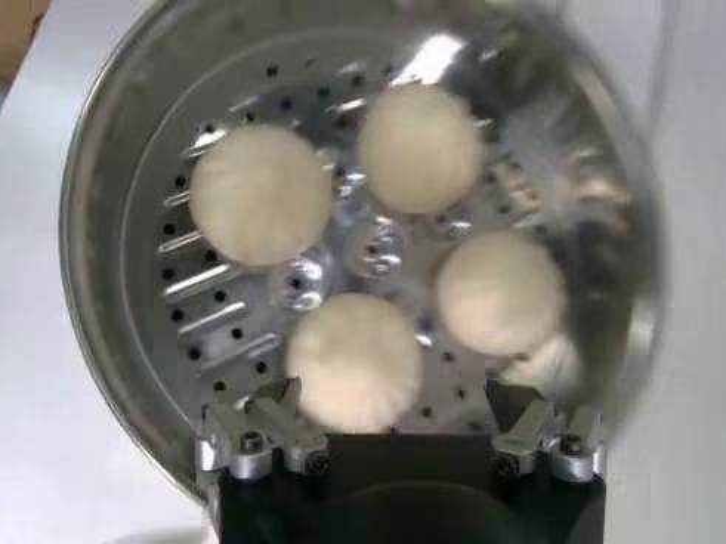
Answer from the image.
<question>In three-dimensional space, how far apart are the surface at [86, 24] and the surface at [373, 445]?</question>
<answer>0.452 meters.</answer>
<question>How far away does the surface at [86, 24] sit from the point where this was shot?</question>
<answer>0.424 meters.</answer>
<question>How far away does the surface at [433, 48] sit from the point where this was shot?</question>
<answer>0.312 meters.</answer>
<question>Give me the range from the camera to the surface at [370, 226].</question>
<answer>0.296 meters.</answer>
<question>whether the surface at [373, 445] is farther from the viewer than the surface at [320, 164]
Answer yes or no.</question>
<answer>No.</answer>
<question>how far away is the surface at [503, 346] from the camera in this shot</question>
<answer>0.276 meters.</answer>
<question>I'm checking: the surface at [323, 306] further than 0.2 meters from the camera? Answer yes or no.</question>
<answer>Yes.</answer>
